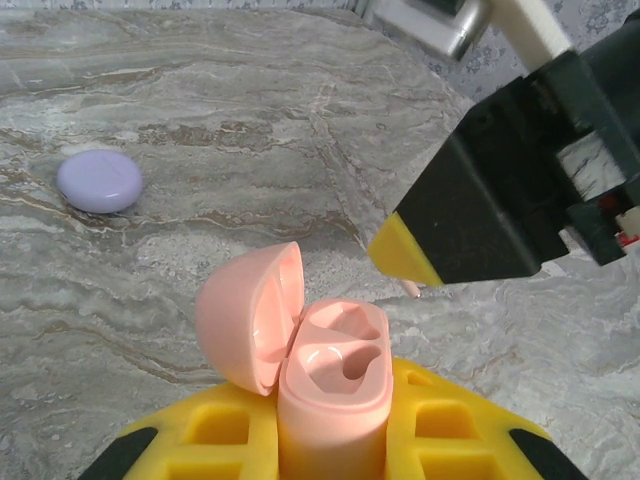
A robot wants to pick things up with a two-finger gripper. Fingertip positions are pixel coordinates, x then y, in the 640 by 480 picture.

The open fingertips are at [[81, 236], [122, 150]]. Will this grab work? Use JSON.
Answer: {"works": true}

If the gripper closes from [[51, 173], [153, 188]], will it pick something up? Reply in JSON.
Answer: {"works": true}

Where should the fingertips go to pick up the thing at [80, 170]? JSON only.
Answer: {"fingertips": [[38, 189], [158, 187]]}

